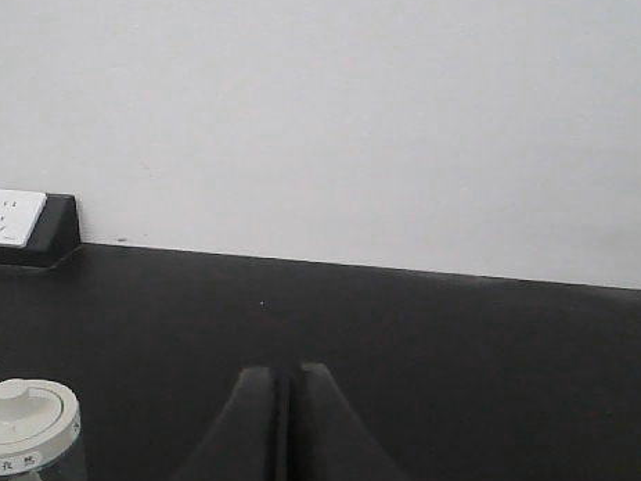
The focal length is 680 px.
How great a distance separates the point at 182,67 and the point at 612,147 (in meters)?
0.50

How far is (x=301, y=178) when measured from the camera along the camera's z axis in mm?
843

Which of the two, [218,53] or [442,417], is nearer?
[442,417]

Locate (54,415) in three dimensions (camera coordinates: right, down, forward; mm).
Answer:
(-175, 115, 444)

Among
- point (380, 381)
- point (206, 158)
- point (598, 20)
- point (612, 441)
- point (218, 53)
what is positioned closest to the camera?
point (612, 441)

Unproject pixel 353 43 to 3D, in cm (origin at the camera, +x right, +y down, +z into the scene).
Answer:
(3.7, -22.0, 77.2)

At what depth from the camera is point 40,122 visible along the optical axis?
860 millimetres

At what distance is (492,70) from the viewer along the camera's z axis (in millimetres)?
769

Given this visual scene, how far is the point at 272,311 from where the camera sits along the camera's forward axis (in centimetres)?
75.3

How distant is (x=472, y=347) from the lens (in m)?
0.70

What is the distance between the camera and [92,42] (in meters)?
0.81

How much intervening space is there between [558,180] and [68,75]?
0.60 meters

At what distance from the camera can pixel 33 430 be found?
0.43 m

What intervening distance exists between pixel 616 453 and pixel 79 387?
18.06 inches

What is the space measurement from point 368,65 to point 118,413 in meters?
0.46

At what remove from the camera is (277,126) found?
82.1 centimetres

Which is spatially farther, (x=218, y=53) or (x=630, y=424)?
(x=218, y=53)
